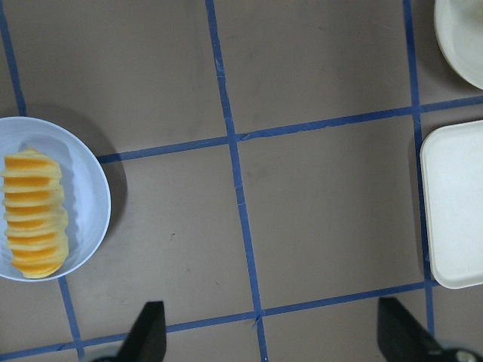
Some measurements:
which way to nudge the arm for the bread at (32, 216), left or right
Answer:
Should be left.
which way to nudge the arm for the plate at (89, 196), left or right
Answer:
Should be left.
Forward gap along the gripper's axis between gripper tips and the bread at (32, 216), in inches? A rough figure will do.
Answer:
Still 9 in.
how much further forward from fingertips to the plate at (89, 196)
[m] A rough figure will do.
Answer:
0.28 m from the fingertips.
